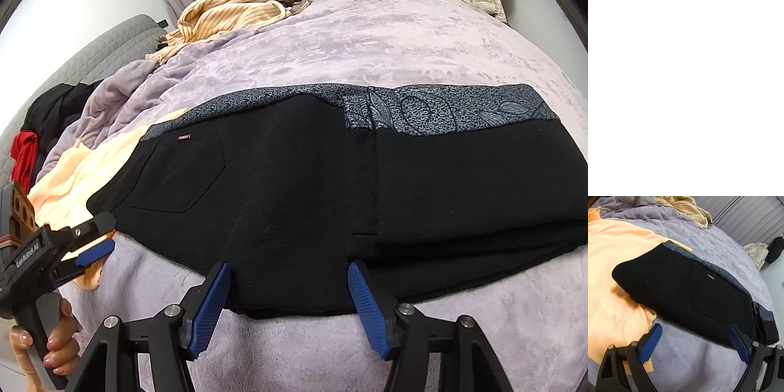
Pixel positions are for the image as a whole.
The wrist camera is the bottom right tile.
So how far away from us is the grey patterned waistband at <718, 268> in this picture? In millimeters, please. I'd say 223 millimeters.
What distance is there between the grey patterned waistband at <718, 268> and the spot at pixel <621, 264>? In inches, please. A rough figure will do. Estimated: 8 inches.
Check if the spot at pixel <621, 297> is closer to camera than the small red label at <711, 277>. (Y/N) Y
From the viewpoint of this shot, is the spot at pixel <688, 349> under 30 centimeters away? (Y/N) Y
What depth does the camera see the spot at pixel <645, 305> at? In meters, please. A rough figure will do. Roughly 0.12 meters.
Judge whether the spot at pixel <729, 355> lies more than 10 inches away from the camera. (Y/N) N
